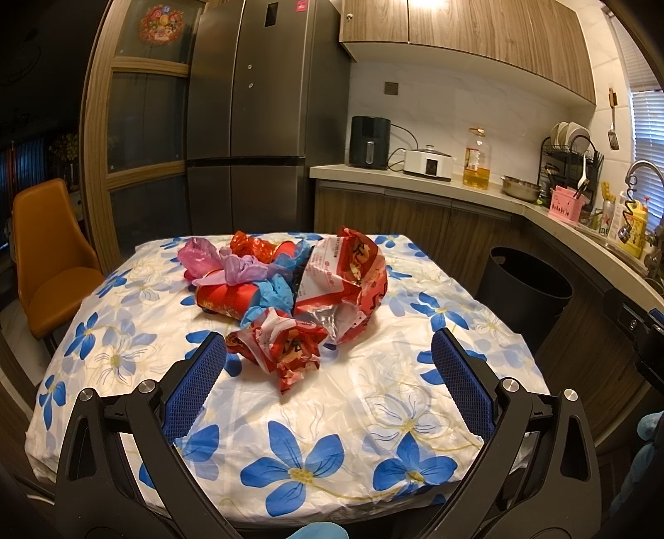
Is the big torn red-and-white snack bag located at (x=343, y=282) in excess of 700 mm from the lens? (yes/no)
no

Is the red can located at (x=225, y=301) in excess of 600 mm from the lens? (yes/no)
no

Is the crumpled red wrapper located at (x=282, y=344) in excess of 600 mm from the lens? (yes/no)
no

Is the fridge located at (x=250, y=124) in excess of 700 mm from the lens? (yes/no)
yes

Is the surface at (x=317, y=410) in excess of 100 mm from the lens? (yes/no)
yes

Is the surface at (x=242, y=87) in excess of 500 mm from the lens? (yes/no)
yes

